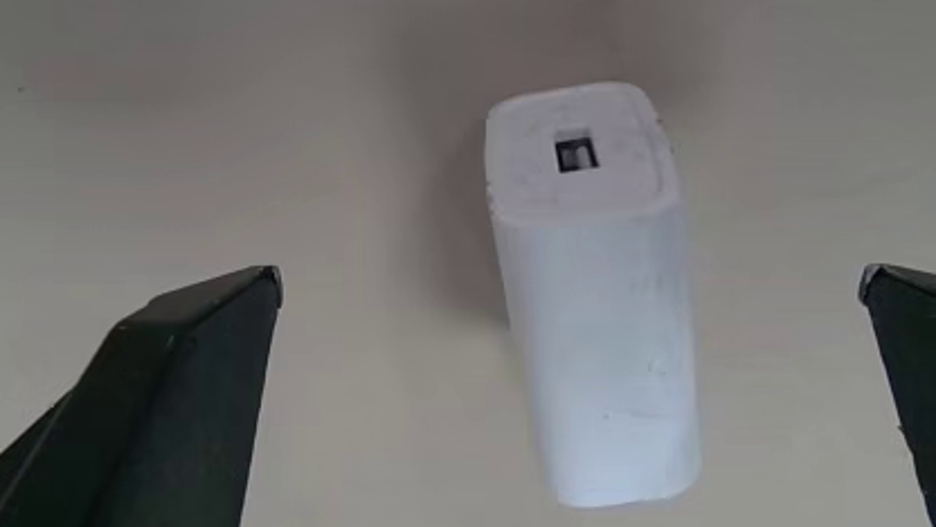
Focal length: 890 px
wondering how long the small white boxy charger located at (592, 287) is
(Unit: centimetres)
5.4
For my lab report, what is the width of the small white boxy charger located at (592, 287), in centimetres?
2.1
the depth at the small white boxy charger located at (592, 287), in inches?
3.9
